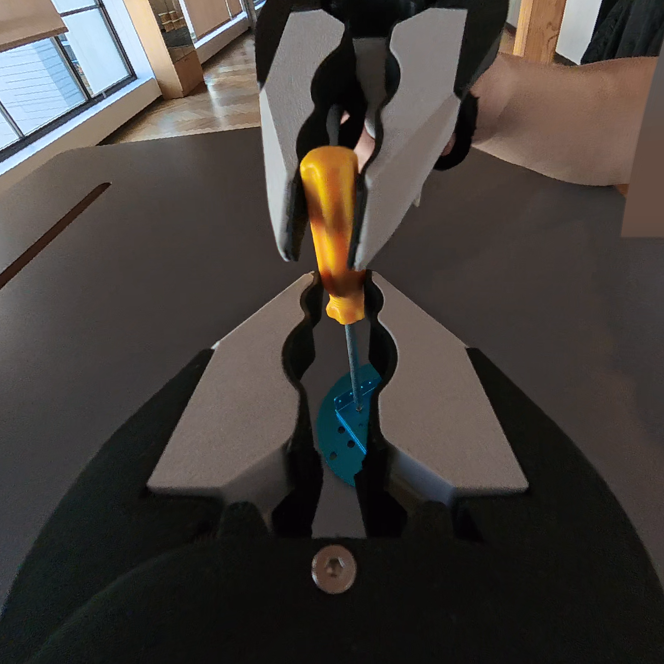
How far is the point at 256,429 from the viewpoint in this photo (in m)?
0.076

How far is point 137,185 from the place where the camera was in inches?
19.40

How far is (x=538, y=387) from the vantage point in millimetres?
207

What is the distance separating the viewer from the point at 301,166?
4.22 inches

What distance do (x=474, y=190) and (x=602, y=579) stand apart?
0.364 metres

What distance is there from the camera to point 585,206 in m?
0.310

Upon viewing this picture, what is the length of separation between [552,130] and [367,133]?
18.5 cm

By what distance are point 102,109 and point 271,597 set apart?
565.6 cm

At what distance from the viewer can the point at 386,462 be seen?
7.2 centimetres

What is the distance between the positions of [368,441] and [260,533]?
0.028 metres

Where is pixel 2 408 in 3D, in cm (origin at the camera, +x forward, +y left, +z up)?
(26.7, 22.3, -5.1)

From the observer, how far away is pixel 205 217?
1.325 ft

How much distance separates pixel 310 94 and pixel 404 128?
0.036m

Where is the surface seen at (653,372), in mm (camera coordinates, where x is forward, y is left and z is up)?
(202, -181, -22)

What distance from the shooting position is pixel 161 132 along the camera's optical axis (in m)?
4.274

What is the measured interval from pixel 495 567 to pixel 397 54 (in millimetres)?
145

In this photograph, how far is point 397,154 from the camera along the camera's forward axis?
0.356 feet

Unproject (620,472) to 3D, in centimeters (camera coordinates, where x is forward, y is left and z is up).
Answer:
(17.3, -13.7, -6.5)
